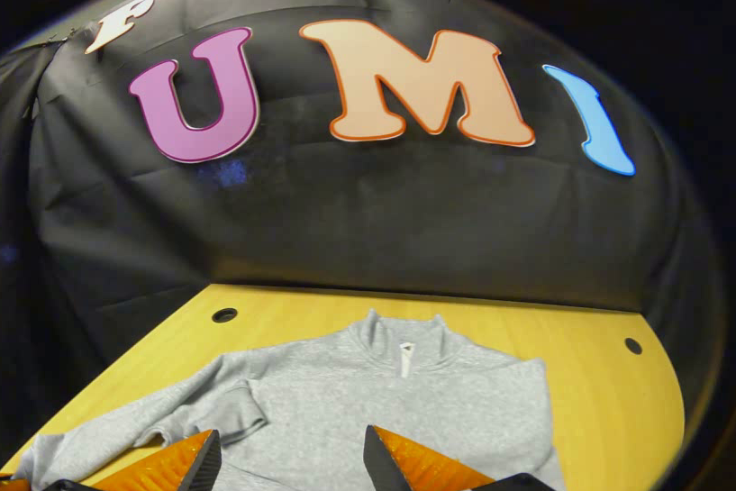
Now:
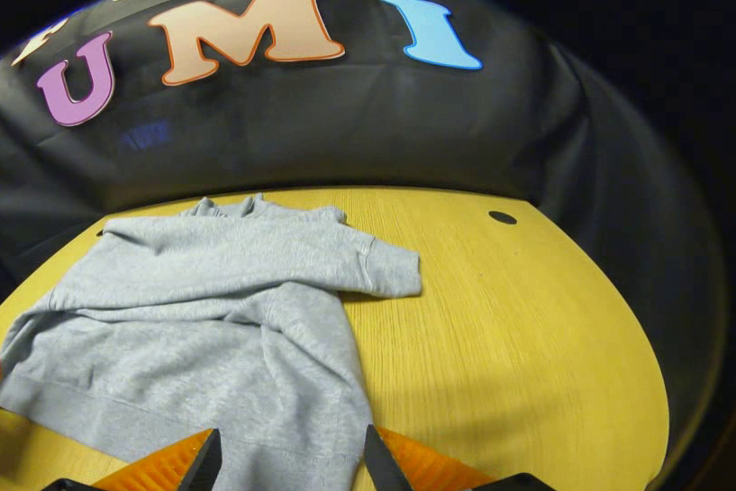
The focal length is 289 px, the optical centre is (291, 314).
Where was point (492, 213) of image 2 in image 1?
[626, 341]
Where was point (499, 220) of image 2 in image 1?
[631, 350]
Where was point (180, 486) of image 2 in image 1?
on the gripper
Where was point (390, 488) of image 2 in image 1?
on the gripper
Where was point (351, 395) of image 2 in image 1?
out of view
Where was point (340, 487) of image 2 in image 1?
out of view
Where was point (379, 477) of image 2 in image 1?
on the gripper
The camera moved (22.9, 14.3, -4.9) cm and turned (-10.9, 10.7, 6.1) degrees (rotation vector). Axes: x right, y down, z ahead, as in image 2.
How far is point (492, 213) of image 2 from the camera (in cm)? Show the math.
In image 1: (626, 341)
Lens distortion: too large to triangulate
Depth ≈ 41.1 cm
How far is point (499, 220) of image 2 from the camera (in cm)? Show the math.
In image 1: (631, 350)
Lens distortion: too large to triangulate
Depth ≈ 38.7 cm
